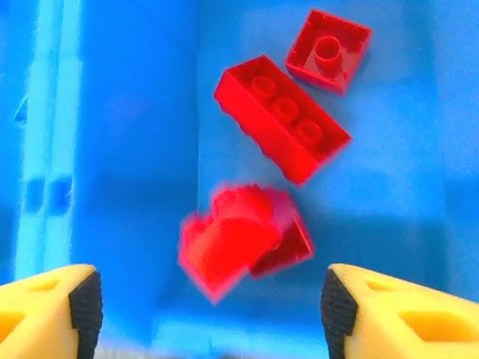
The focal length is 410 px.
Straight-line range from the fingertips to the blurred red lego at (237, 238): 40 mm.
